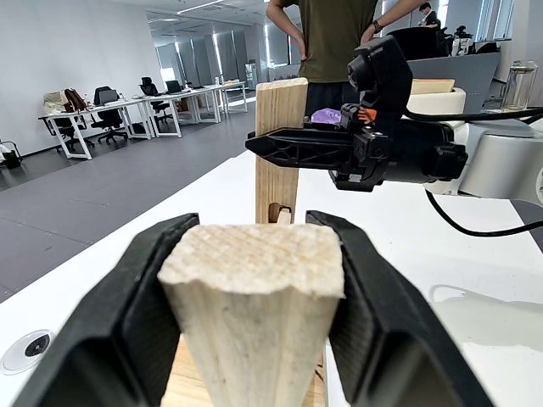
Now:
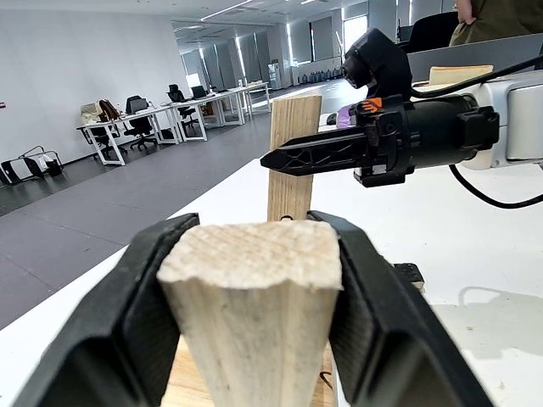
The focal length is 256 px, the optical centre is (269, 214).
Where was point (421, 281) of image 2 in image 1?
hidden
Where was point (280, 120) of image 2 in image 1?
moved
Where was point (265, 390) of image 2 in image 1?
moved
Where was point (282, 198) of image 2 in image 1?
moved
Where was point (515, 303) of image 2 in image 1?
[470, 300]
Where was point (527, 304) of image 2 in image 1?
[481, 301]
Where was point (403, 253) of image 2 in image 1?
hidden
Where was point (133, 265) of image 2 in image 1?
on the gripper
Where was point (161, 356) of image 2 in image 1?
on the gripper
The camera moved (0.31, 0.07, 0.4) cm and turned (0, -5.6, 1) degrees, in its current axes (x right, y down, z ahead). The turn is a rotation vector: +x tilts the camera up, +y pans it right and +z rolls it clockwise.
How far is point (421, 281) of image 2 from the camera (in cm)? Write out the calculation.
Match in image 1: hidden, so can't triangulate
Depth: about 28.2 cm
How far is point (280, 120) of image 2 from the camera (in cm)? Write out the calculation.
Match in image 1: it moved, so can't triangulate
Depth: about 19.7 cm
